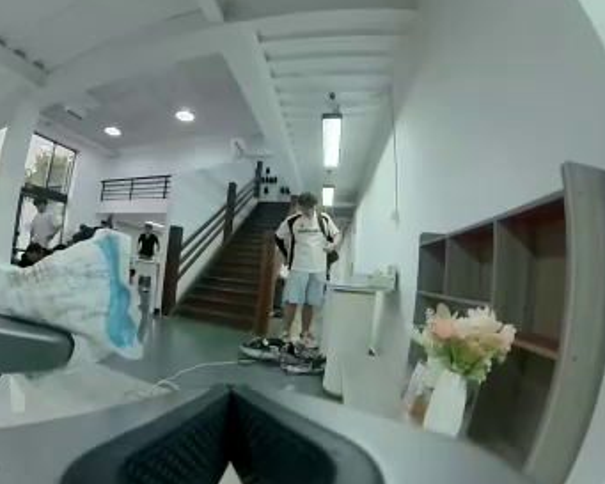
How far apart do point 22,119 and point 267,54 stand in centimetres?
264.2

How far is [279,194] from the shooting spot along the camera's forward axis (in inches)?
187.13

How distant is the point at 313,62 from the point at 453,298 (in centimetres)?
222.2

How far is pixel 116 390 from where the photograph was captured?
50.92 inches

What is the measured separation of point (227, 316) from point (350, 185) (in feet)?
11.019

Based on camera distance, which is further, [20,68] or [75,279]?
[20,68]

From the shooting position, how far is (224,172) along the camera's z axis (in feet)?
14.437

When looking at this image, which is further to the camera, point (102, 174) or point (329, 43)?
point (102, 174)

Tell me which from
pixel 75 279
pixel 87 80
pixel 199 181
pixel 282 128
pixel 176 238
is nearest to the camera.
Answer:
pixel 75 279

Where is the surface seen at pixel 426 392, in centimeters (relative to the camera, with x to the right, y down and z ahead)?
(39.9, 44.8, 75.4)

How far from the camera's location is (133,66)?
1.676m

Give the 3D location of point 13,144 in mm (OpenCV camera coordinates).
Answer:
(-2870, -1087, 1649)

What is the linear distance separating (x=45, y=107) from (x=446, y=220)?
3688 millimetres

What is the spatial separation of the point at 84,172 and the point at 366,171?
5.021 m

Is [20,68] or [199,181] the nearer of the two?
[20,68]

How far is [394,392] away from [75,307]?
0.994 metres

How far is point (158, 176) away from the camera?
4.079 m

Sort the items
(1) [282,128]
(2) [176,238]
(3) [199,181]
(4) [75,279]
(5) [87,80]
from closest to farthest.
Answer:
(4) [75,279], (5) [87,80], (1) [282,128], (2) [176,238], (3) [199,181]

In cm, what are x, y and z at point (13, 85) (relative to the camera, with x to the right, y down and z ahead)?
(-298.1, -181.7, 158.9)

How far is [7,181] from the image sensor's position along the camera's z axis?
1.637 meters

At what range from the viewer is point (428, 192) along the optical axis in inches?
60.24

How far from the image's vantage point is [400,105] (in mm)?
2102

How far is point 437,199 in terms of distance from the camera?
139.8 cm
